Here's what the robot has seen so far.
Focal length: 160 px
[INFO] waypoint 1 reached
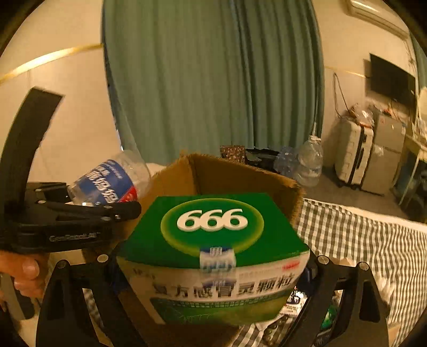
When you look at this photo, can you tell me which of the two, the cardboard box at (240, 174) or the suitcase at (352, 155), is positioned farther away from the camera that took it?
suitcase

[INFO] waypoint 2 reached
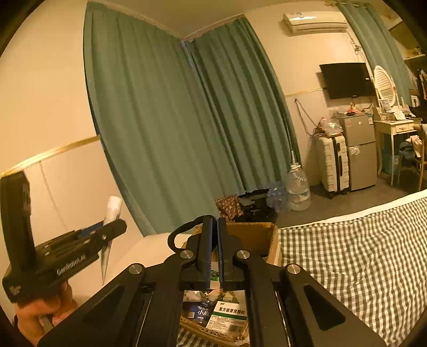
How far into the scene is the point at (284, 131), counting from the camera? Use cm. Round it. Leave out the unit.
176

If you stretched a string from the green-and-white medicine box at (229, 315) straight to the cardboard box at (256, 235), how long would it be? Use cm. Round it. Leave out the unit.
21

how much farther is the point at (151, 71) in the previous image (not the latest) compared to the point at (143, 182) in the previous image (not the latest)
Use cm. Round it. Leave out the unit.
51

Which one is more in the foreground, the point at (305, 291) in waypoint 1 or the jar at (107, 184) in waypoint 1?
point at (305, 291) in waypoint 1

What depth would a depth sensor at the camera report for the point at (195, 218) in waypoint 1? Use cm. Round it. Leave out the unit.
8

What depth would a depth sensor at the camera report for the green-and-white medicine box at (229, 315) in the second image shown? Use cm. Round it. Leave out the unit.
23

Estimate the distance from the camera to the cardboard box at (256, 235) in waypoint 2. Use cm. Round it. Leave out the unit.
39

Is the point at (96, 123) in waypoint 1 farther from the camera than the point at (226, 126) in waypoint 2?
No.

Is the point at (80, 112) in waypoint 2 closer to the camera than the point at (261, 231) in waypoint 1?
No.

